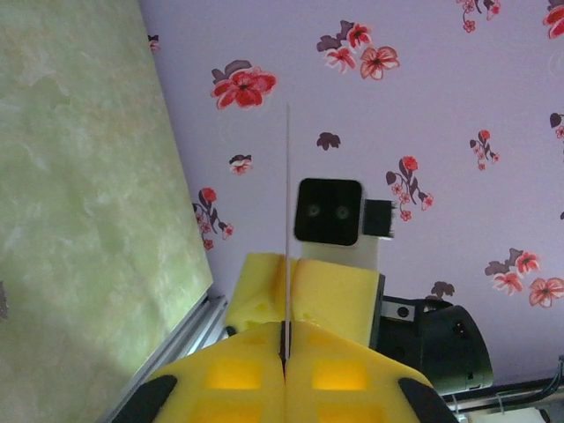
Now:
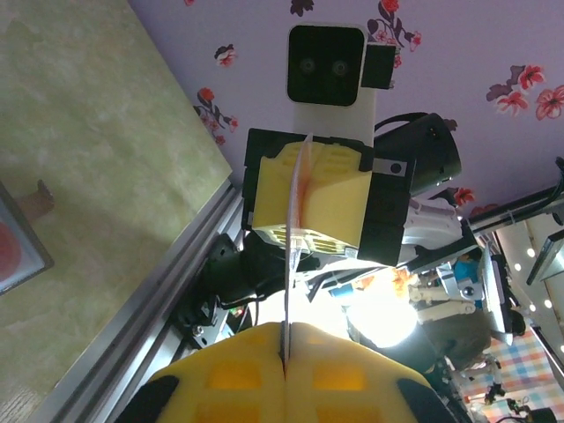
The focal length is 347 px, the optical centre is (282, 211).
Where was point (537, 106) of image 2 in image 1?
[530, 291]
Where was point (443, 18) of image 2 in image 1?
[456, 189]
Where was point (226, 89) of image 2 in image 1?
[232, 196]
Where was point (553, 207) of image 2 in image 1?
[544, 403]
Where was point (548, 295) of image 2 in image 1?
out of view
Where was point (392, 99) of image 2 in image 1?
[398, 253]
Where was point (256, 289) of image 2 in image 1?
moved
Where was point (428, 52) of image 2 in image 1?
[438, 215]
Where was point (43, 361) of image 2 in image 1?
out of view
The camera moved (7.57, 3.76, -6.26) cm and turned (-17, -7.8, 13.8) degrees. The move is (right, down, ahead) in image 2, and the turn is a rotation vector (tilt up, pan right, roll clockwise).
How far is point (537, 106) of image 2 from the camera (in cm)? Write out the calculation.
In image 1: (530, 291)
Lens distortion: small
Corrected for the turn = (530, 291) rotated by (17, 7.8, -13.8) degrees = (611, 116)
Parallax in x = 611 - 537 = 74 px
Pixels from centre = 611 - 282 = 329 px
Depth = (focal length * move right - pixels from centre * move ahead) / parallax = (347 * 7.57 - 329 * (-6.26)) / 74 = (2626.79 - (-2059.54)) / 74 = 4686.33 / 74 = 63.3 cm
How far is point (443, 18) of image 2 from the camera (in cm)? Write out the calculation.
In image 1: (456, 189)
Lens distortion: small
Corrected for the turn = (456, 189) rotated by (17, 7.8, -13.8) degrees = (513, 18)
Parallax in x = 513 - 443 = 70 px
Pixels from centre = 513 - 282 = 231 px
Depth = (focal length * move right - pixels from centre * move ahead) / parallax = (347 * 7.57 - 231 * (-6.26)) / 70 = (2626.79 - (-1446.06)) / 70 = 4072.85 / 70 = 58.2 cm
